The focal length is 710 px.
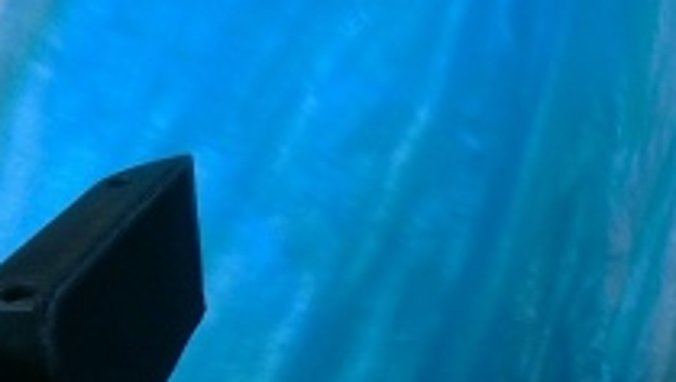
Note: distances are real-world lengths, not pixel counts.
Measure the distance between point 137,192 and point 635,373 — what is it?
0.09 meters

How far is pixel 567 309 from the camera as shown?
0.13m

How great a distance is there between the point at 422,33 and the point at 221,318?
0.07m

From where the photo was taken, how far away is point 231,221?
151 mm

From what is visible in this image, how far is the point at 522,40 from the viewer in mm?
150

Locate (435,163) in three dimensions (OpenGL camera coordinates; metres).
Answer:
(0.020, 0.006, -0.143)

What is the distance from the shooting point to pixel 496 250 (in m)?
0.13

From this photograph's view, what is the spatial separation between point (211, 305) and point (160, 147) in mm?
42

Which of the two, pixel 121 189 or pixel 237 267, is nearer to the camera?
pixel 121 189

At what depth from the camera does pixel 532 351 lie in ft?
0.41

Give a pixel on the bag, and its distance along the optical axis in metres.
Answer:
(402, 101), 0.151 metres

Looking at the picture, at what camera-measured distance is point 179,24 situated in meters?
0.18

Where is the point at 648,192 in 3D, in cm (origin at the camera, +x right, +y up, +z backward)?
(6.0, 0.0, -13.1)

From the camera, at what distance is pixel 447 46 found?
0.15 meters

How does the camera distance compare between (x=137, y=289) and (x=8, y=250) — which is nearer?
(x=137, y=289)

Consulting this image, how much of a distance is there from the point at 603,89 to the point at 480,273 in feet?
0.15

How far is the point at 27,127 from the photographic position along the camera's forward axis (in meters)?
0.18
